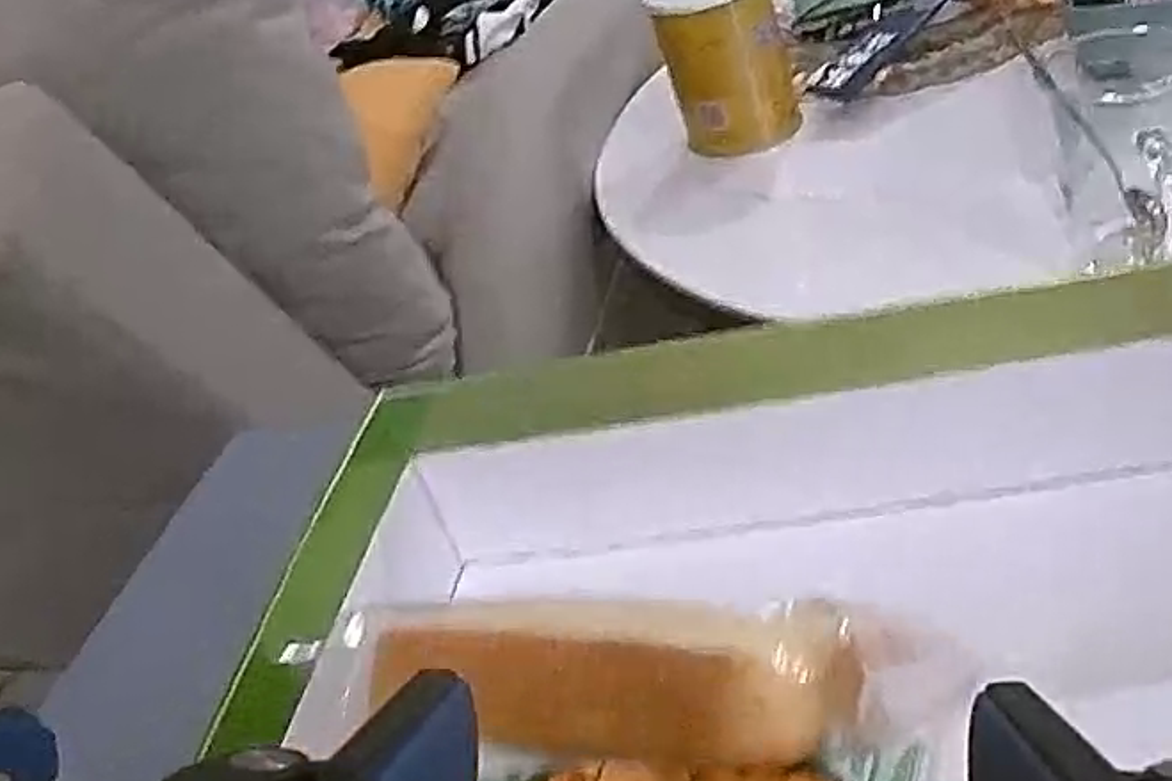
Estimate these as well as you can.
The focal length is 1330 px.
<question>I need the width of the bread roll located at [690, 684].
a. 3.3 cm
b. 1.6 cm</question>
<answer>a.</answer>
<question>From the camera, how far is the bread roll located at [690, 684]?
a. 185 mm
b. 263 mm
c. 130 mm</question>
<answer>b.</answer>
